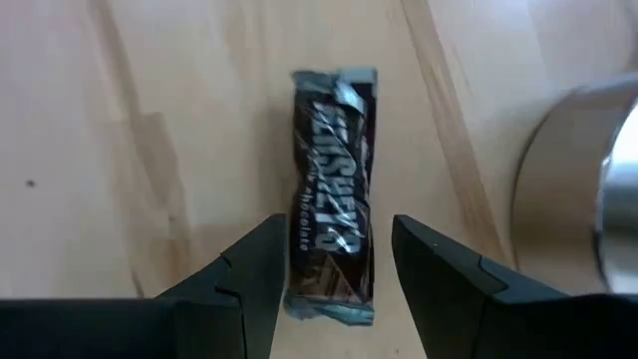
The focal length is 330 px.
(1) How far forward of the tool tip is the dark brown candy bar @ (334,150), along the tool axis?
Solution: 5 millimetres
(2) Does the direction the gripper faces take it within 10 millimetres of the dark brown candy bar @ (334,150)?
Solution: No
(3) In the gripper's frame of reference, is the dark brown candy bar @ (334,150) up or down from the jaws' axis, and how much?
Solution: 27 millimetres up
